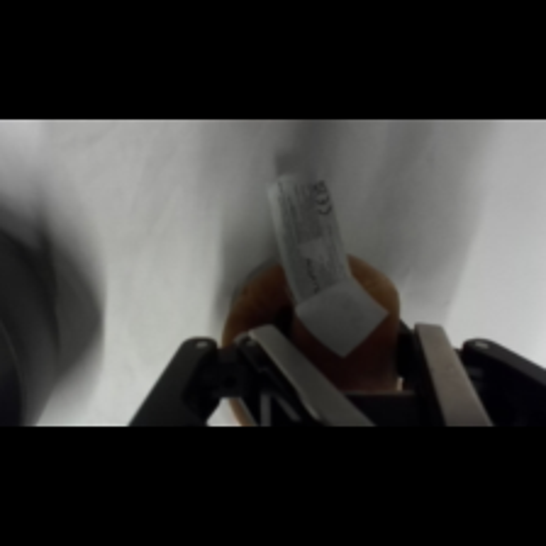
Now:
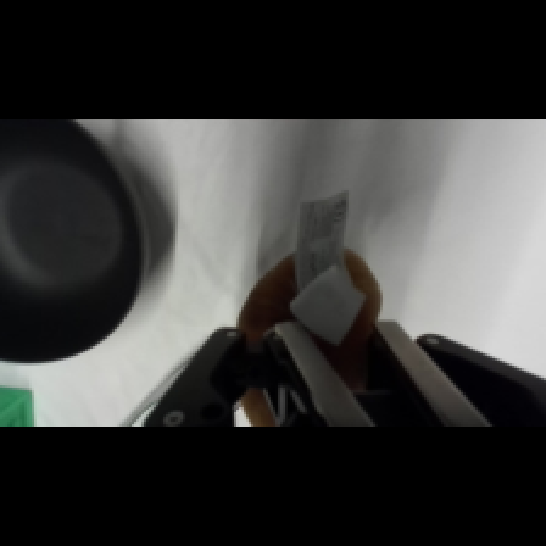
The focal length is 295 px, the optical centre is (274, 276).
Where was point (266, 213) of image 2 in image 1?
[224, 297]
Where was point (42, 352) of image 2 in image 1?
out of view
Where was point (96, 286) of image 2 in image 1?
out of view
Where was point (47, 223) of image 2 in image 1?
out of view
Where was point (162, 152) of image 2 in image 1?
[78, 220]
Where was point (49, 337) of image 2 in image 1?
out of view
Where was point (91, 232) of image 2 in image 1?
out of view
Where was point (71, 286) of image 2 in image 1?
out of view
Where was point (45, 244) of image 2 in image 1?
out of view
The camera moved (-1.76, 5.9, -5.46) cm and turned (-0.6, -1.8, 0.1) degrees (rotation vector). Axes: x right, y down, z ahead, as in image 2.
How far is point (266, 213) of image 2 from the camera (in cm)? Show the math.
Match in image 1: (224, 297)
Lens distortion: small
Without the rotation = (224, 297) rotated by (0.6, 1.8, -0.1) degrees = (234, 294)
Disparity in y = 294 - 213 = 81 px
Pixels from centre = 294 - 276 = 18 px
Depth = (focal length × move down - pixels from centre × move ahead) / disparity = (295 × 5.9 - 18 × (-5.46)) / 81 = (1740.5 - (-98.28)) / 81 = 1838.78 / 81 = 22.7 cm
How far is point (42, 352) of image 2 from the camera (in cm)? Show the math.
Match in image 1: out of view, so can't triangulate
Depth by eye ≈ 20.1 cm
